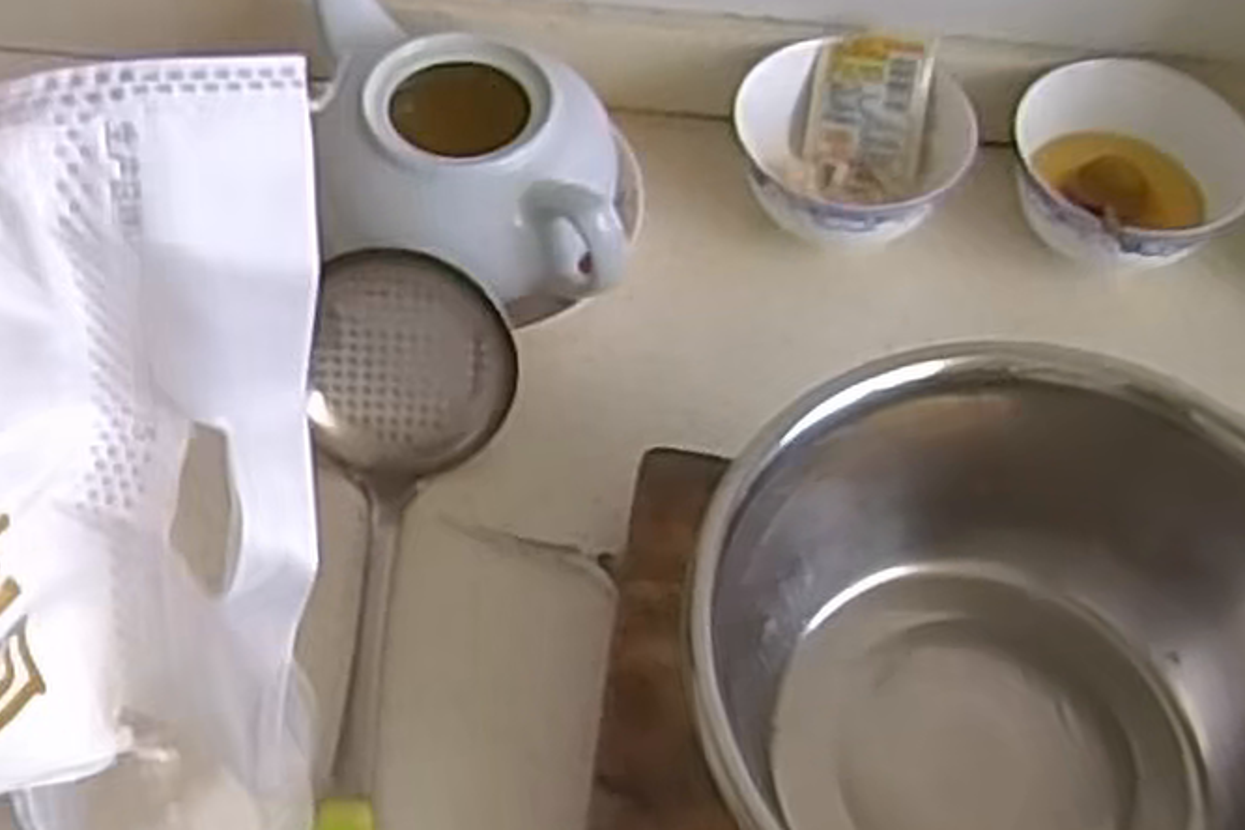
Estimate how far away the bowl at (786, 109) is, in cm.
71.2
